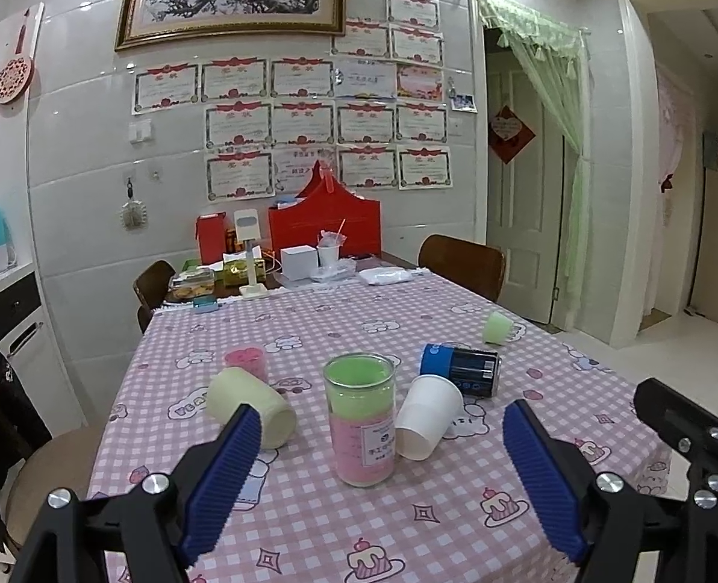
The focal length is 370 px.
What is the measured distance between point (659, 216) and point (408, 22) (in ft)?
6.833

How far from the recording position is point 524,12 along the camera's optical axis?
1.524m

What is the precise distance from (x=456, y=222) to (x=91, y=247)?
166.8 cm

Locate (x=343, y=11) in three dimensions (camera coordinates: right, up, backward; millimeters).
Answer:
(-85, 1206, -1262)

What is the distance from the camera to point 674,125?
1770mm

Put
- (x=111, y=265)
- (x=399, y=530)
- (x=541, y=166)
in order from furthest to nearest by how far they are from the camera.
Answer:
(x=541, y=166) > (x=111, y=265) > (x=399, y=530)

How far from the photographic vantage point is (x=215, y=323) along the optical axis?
32.02 inches

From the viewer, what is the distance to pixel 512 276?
2594 millimetres

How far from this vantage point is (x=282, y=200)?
57.38 inches

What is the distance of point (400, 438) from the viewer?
0.381 m

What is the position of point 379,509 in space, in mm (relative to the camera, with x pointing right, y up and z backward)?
(18, -216, -323)

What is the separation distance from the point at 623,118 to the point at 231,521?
255.6cm

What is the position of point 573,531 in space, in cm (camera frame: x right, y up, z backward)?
(5.0, -5.7, -6.3)

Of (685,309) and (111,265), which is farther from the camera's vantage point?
(685,309)

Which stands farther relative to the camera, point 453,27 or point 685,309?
point 685,309

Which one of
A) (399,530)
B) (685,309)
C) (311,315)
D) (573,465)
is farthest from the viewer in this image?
(685,309)

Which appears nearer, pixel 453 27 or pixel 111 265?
pixel 111 265

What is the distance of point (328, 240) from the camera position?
1.166 metres

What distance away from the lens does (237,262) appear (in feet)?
3.608

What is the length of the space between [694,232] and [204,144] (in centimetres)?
362.9

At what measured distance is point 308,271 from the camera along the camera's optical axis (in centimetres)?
114.5

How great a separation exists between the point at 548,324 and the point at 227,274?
2.264 meters

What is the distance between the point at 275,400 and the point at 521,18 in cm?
223.8
